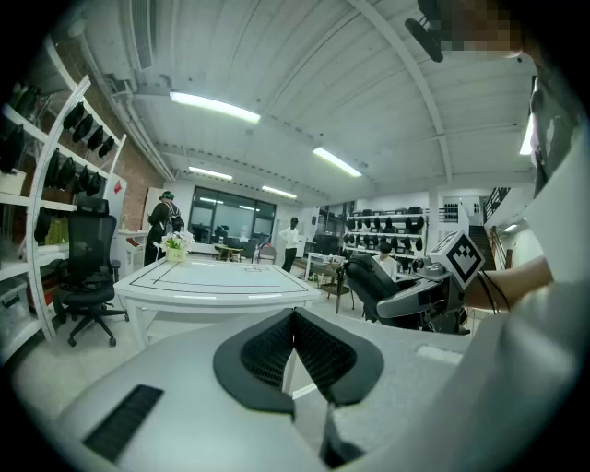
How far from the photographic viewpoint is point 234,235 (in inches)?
193.72

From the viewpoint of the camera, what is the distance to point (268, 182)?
175.78 inches

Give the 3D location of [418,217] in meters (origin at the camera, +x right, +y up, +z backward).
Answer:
(2.489, 0.378, -2.248)

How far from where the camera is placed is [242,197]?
485.7cm

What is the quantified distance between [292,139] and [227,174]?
2.22m

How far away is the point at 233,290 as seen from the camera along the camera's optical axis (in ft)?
1.63

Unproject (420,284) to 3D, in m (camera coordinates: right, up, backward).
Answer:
(0.183, -0.070, -0.154)

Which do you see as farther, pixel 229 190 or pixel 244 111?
pixel 229 190

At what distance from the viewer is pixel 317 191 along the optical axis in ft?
15.77

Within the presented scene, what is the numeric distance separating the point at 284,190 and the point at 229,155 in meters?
2.06

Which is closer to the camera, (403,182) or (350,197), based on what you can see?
(403,182)

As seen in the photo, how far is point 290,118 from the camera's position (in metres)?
1.83

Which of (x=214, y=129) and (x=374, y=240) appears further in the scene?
(x=374, y=240)

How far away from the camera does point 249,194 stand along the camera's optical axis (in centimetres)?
495.7

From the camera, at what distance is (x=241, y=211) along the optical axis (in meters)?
4.92

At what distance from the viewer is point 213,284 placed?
51.2 centimetres

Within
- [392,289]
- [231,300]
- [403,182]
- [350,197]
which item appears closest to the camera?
[392,289]

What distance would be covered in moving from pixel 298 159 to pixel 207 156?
2.36 metres

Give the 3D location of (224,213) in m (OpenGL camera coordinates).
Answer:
(-2.523, 0.815, -4.717)

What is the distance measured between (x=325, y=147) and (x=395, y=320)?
3.00 metres

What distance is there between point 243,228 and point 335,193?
11.664 feet

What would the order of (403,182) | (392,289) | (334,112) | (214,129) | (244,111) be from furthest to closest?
(403,182) → (214,129) → (334,112) → (244,111) → (392,289)

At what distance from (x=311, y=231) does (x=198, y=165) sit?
450.8 cm
